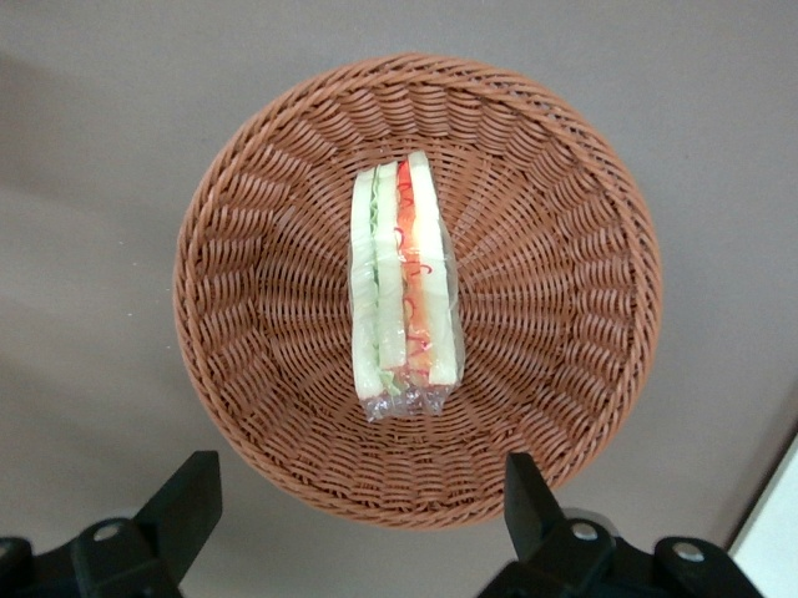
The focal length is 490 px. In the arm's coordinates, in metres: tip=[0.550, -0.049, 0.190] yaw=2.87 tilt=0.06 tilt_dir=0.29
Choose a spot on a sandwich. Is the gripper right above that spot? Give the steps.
Sandwich: at (404, 277)
Going straight down, the gripper lands at: (380, 398)
Gap right in the image ≈ 0.011 m
Gap up in the image ≈ 0.051 m
Image right, in the arm's axes = (cos(yaw), sin(yaw)) = (cos(2.87), sin(2.87)) = (-0.963, 0.268)
Image up, in the arm's axes = (-sin(yaw), cos(yaw)) = (-0.268, -0.963)
Move = gap right · image right + gap up · image up = 0.011 · (-0.963, 0.268) + 0.051 · (-0.268, -0.963) = (-0.024, -0.046) m
New position = tip + move = (0.550, -0.049) + (-0.024, -0.046) = (0.526, -0.095) m
Length of the move = √((-0.024)² + (-0.046)²) = 0.052 m
Lined up (within 0.02 m)? 0.052 ≥ 0.02, so no
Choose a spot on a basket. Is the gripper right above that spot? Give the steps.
Basket: at (268, 226)
Going straight down, the gripper lands at: (380, 398)
Gap right in the image ≈ -0.084 m
Gap up in the image ≈ 0.074 m
Image right, in the arm's axes = (cos(yaw), sin(yaw)) = (cos(2.87), sin(2.87)) = (-0.963, 0.268)
Image up, in the arm's axes = (-sin(yaw), cos(yaw)) = (-0.268, -0.963)
Move = gap right · image right + gap up · image up = -0.084 · (-0.963, 0.268) + 0.074 · (-0.268, -0.963) = (0.061, -0.094) m
New position = tip + move = (0.550, -0.049) + (0.061, -0.094) = (0.611, -0.143) m
Length of the move = √(0.061² + (-0.094)²) = 0.112 m
Lined up (within 0.02 m)? 0.112 ≥ 0.02, so no
